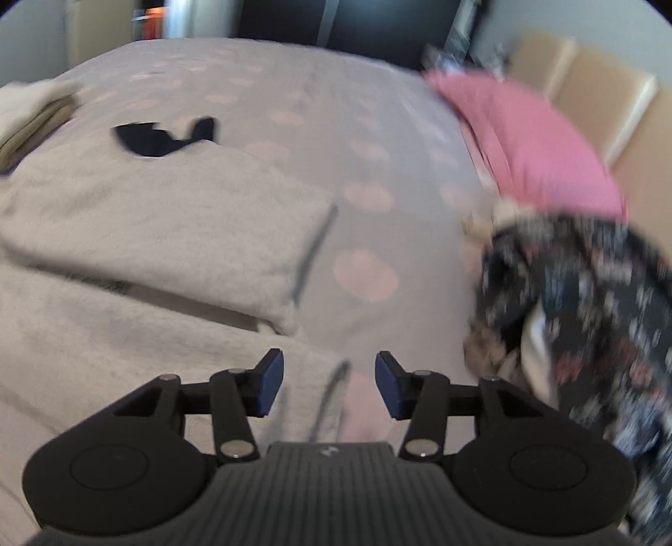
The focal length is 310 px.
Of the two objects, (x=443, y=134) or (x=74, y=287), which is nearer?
(x=74, y=287)

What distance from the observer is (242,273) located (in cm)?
24.9

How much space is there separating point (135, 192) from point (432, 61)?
1.773 meters

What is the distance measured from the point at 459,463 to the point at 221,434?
0.167 ft

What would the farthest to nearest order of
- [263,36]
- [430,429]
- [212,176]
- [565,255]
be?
[263,36] → [212,176] → [565,255] → [430,429]

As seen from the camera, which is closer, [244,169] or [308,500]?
[308,500]

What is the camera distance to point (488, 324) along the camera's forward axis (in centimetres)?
30.4

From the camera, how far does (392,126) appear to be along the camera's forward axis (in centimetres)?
65.3

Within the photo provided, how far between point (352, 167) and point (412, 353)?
1.050 ft

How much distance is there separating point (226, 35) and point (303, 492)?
8.684 ft

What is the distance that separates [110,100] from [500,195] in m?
0.913

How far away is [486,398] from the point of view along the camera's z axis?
0.076m

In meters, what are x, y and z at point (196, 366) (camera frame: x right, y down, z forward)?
(-0.097, 0.058, 0.206)

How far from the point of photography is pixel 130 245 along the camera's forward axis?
245mm

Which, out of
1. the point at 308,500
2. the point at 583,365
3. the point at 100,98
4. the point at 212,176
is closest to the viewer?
the point at 308,500

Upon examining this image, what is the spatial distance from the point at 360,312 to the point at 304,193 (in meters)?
0.159

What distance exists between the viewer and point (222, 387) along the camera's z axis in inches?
3.36

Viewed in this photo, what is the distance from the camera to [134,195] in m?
0.293

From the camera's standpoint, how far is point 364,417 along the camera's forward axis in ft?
0.814

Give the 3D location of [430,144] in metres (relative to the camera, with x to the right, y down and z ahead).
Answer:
(0.220, -0.317, 0.639)

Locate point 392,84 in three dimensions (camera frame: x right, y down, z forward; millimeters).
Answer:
(213, -709, 941)

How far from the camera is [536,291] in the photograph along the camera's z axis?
0.261 m

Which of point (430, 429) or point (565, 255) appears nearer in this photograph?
point (430, 429)
